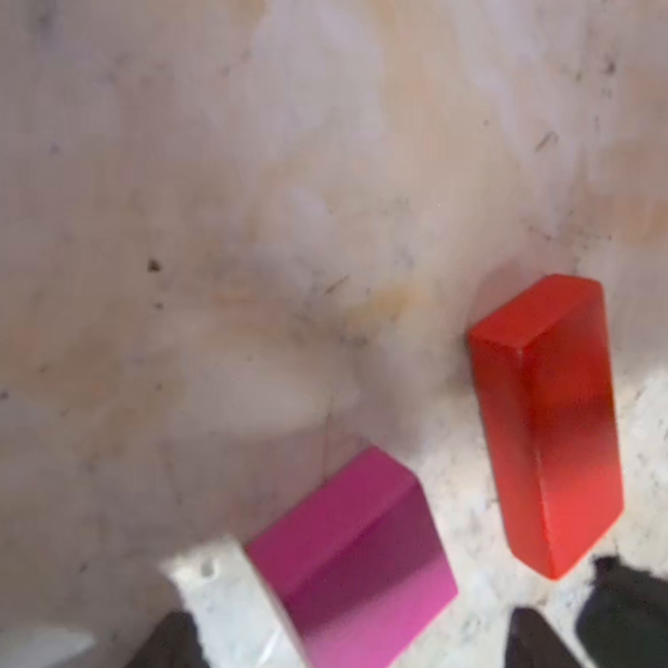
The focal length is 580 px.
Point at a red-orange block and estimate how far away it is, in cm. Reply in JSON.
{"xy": [537, 346], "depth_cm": 11.4}
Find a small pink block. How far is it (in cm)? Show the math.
Position in the image: (348, 560)
Opposite edges: (294, 628), (432, 518)
Size in pixels = √((432 − 294)² + (628 − 518)²) = 176 px
Actual size ≈ 2.9 cm
Distance from the camera = focal length × actual size ÷ size in pixels = 580 × 2.9 ÷ 176 = 9.6 cm
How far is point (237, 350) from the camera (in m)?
0.092
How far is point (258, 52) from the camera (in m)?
0.085
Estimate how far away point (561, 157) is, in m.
0.128
